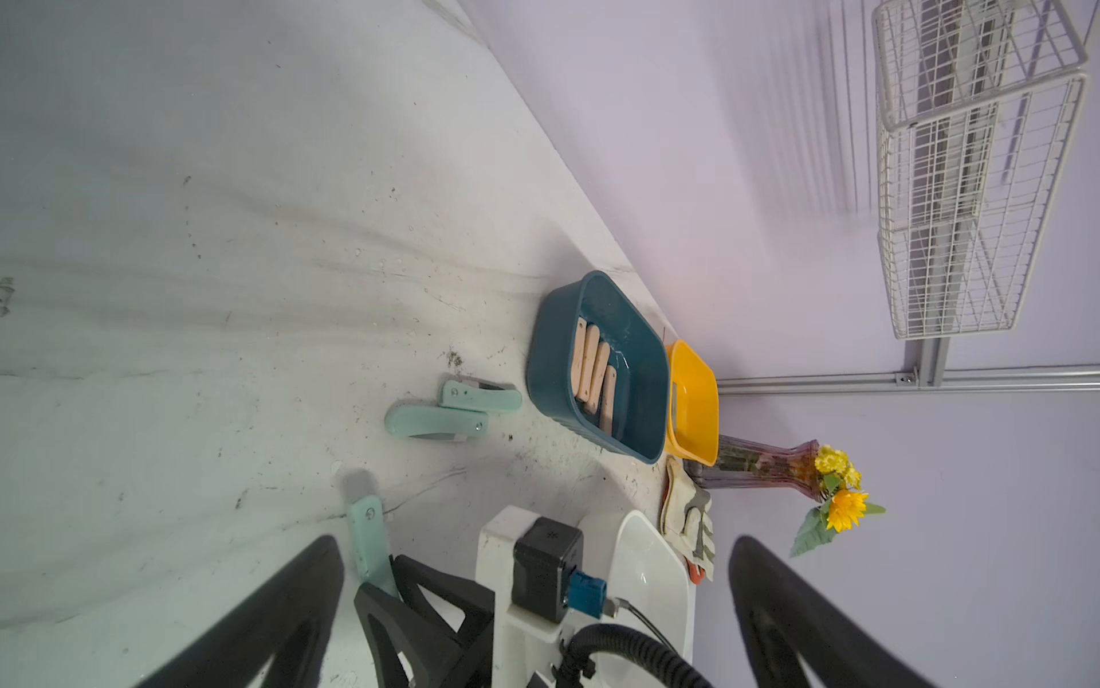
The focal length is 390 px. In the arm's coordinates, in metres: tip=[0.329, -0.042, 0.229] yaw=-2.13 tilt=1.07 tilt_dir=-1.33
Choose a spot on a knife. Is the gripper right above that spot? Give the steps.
Knife: pixel (410, 421)
Going straight down, the gripper lands at: (256, 484)
Offset right in the image ≈ 0.093 m
Offset up in the image ≈ 0.034 m
Image right, in the arm's axes = (cos(yaw), sin(yaw)) = (cos(-2.13), sin(-2.13)) = (-0.531, -0.848)
Image up, in the arm's axes = (-sin(yaw), cos(yaw)) = (0.848, -0.531)
Move = offset right × image right + offset up × image up = 0.093 × (-0.531, -0.848) + 0.034 × (0.848, -0.531) = (-0.021, -0.097) m
New position = tip + move = (0.329, -0.042) + (-0.021, -0.097) = (0.308, -0.139) m
Distance to move = √((-0.021)² + (-0.097)²) = 0.099 m
Lined up (within 0.02 m)? 0.099 ≥ 0.02, so no
